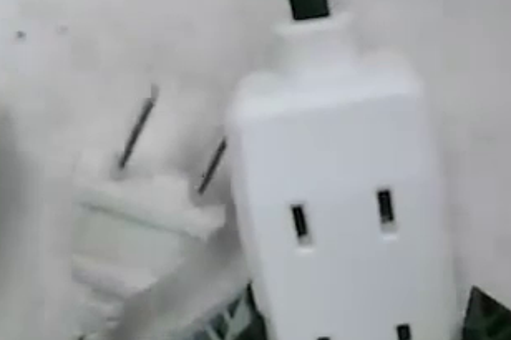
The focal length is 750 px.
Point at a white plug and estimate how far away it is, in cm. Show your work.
Position in the image: (334, 161)
Opposite edges: (240, 222), (441, 188)
Span in pixels = sqrt((441 - 240)^2 + (222 - 188)^2) = 204 px
Actual span ≈ 3.0 cm
Depth = focal length * actual span / span in pixels = 750 * 3.0 / 204 = 11.0 cm
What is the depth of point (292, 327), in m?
0.116
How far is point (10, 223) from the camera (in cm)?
13.4
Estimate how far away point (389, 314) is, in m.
0.116
